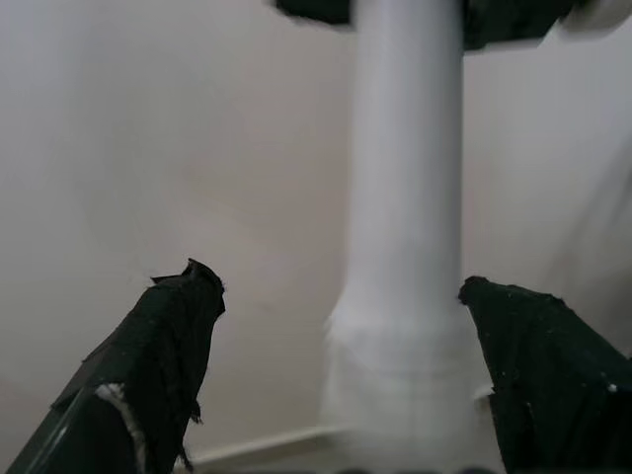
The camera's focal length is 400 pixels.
Prompt: What's the straight distance from the surface at (x=461, y=23) over to the surface at (x=533, y=417), in mm?
Response: 108

Prompt: Would you say the surface at (x=555, y=301) sits under 100 millimeters away from the camera?
Response: Yes.

Prompt: Could you tell me how far apart the surface at (x=565, y=331) and the surface at (x=555, y=301) really are, in mm?
Response: 9

Prompt: Compute the depth of the surface at (x=565, y=331) in camera coordinates. In mm, please.
Response: 70

Prompt: Length of the straight line joining the surface at (x=492, y=297) and the surface at (x=541, y=318), in mm?
Response: 16

